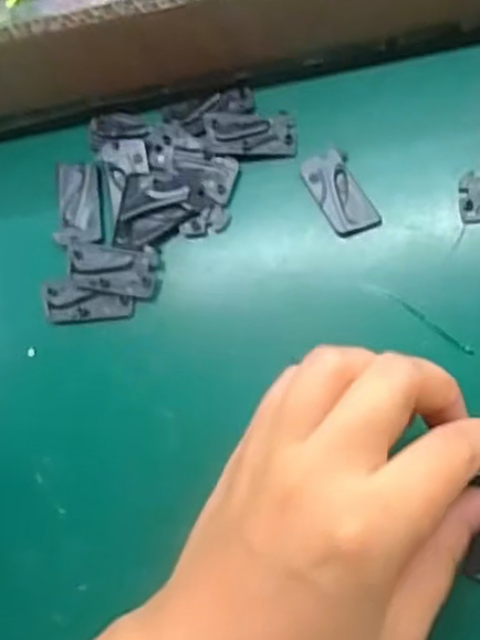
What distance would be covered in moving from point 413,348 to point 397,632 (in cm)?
9.9

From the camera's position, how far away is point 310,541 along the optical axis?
0.634 ft

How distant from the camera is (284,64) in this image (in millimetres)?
293

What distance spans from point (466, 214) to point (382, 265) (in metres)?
0.04

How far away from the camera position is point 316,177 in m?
0.28

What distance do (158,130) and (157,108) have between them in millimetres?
11

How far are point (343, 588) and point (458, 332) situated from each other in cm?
10.9

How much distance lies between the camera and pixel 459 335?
0.26 m

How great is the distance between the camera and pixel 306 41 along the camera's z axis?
281mm

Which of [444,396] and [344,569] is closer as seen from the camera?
[344,569]

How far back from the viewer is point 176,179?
291 millimetres

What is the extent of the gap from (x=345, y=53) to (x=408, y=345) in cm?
11.4

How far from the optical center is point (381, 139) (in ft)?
0.94

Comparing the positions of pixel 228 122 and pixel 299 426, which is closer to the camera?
pixel 299 426

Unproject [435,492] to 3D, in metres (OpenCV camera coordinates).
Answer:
(0.052, 0.045, 0.196)

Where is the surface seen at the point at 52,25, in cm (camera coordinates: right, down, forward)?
(-6.2, -10.0, 26.9)

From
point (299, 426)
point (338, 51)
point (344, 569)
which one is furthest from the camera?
point (338, 51)

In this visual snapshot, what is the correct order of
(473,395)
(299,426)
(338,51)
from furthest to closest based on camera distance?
(338,51) → (473,395) → (299,426)

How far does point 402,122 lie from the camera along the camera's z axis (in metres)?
0.28

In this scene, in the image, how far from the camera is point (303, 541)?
0.637ft

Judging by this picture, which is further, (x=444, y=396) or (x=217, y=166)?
(x=217, y=166)

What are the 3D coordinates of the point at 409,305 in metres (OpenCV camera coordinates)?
(0.062, -0.005, 0.269)
